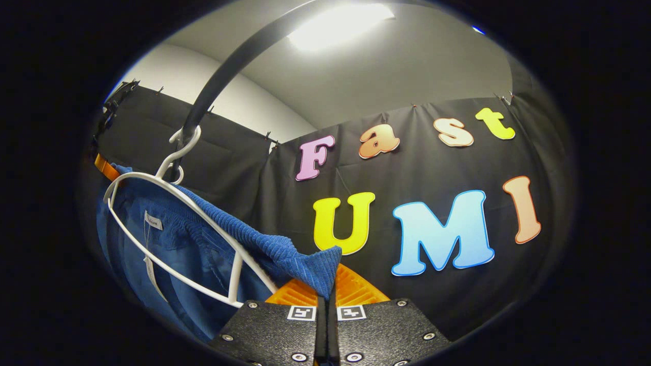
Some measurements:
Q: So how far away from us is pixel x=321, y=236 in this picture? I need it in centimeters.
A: roughly 69.3cm
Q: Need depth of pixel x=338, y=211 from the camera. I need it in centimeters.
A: roughly 71.1cm
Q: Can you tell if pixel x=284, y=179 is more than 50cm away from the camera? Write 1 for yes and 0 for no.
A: 1
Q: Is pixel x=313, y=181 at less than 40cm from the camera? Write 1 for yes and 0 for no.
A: 0
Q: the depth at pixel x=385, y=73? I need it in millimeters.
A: roughly 1533mm
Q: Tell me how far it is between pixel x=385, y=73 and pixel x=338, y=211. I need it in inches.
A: roughly 80.0in
